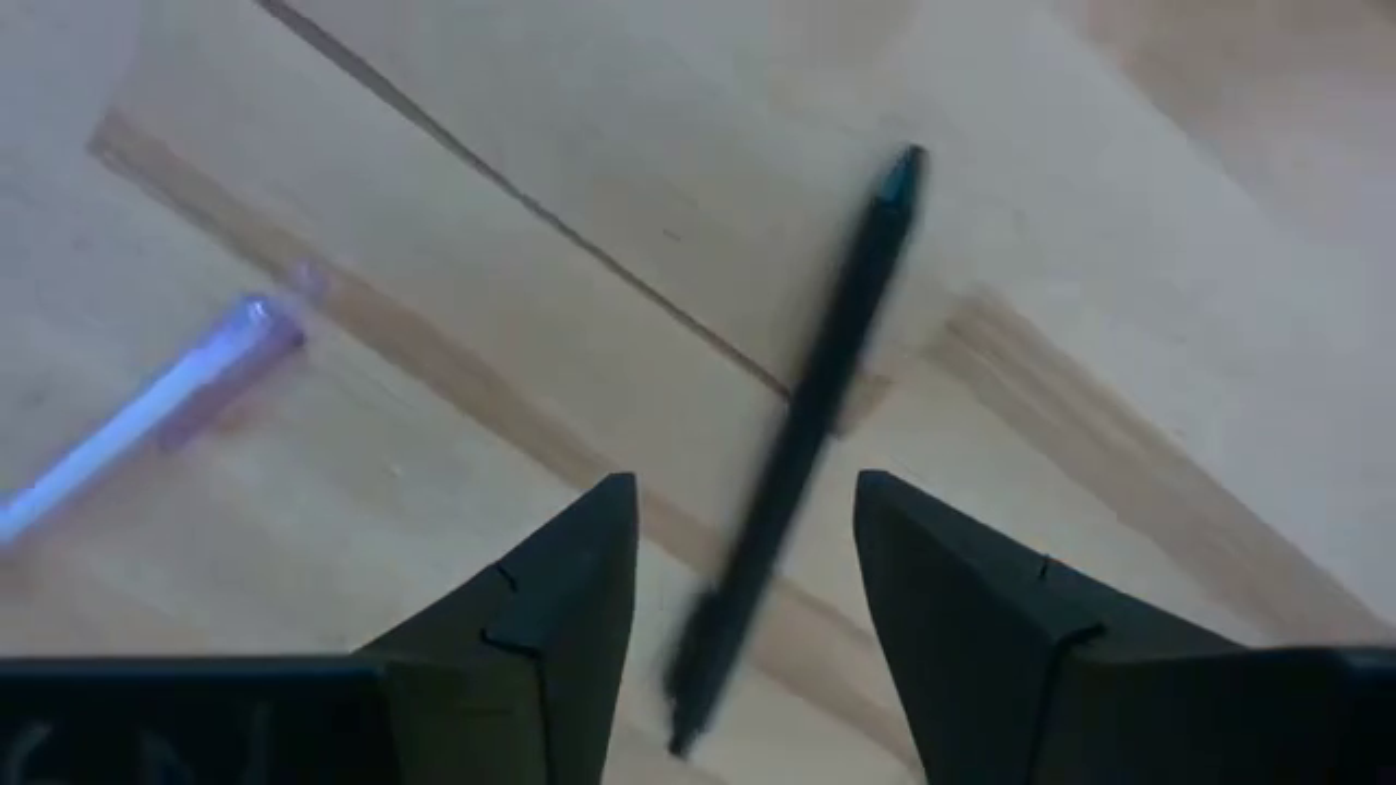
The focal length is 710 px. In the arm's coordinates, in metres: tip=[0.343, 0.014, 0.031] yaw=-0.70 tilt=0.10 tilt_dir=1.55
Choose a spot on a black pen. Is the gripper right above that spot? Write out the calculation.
Black pen: at (797, 439)
Going straight down, the gripper lands at: (756, 419)
Offset right in the picture ≈ 0.009 m
Offset up in the picture ≈ -0.004 m
Picture right, in the arm's axes = (cos(yaw), sin(yaw)) = (cos(-0.70), sin(-0.70)) = (0.765, -0.644)
Picture up, in the arm's axes = (-sin(yaw), cos(yaw)) = (0.644, 0.765)
Move = offset right × picture right + offset up × picture up = 0.009 × (0.765, -0.644) + (-0.004) × (0.644, 0.765) = (0.004, -0.009) m
Target = tip + move = (0.343, 0.014) + (0.004, -0.009) = (0.347, 0.005) m
Distance to move = √(0.004² + (-0.009)²) = 0.010 m
Lined up (within 0.02 m)? 0.010 < 0.02, so yes
